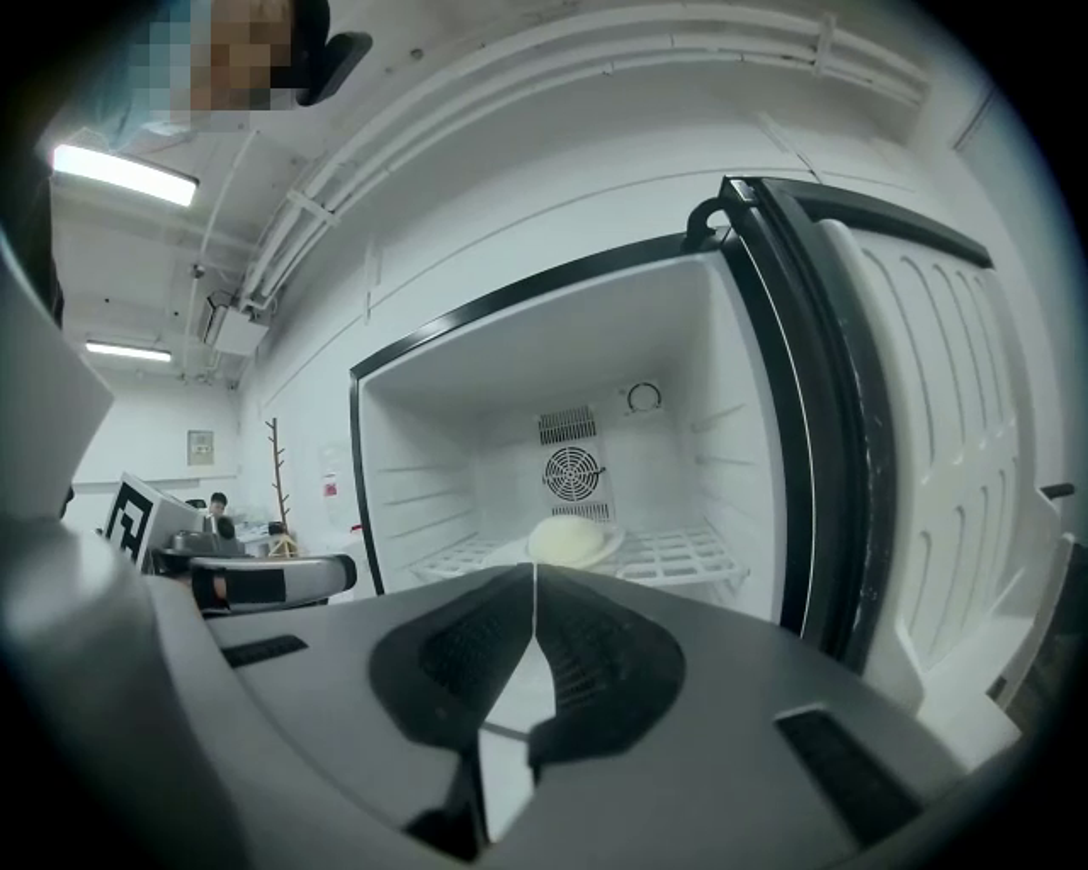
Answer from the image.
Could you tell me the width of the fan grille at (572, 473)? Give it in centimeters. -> 7.9 cm
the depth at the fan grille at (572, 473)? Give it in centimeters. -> 37.2 cm
